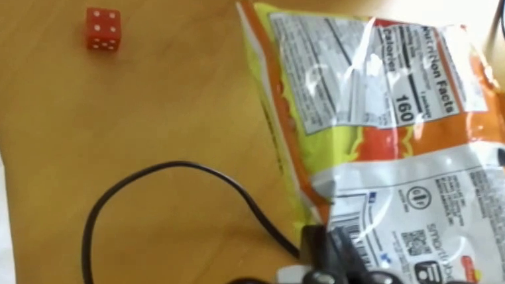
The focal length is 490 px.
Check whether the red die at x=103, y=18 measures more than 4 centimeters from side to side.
No

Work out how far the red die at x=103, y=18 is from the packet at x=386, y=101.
14.2 centimeters

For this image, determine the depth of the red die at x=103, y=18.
23.4 centimeters

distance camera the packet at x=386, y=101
17.6 centimeters

